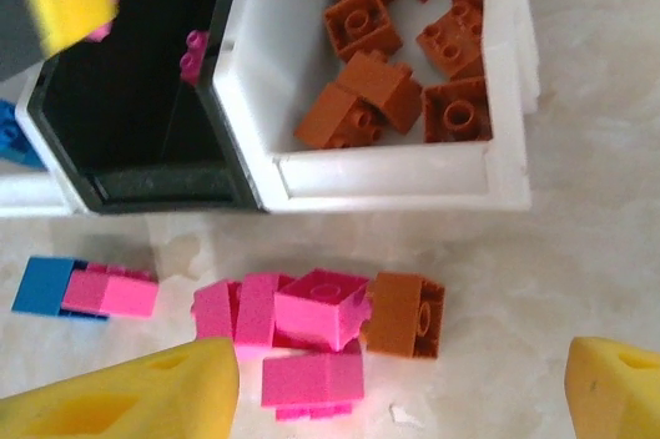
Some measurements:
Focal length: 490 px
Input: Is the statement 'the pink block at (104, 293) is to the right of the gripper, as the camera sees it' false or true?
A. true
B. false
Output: B. false
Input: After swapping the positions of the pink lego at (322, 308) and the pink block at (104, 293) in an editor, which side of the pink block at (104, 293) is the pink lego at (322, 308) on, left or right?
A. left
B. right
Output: A. left
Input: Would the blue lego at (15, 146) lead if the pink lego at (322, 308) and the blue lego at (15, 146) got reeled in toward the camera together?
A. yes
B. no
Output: B. no
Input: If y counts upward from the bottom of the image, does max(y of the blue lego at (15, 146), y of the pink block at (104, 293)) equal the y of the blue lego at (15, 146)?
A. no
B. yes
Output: B. yes
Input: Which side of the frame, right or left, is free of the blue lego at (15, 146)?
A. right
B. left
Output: A. right
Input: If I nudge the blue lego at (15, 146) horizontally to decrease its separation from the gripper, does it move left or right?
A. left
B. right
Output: B. right
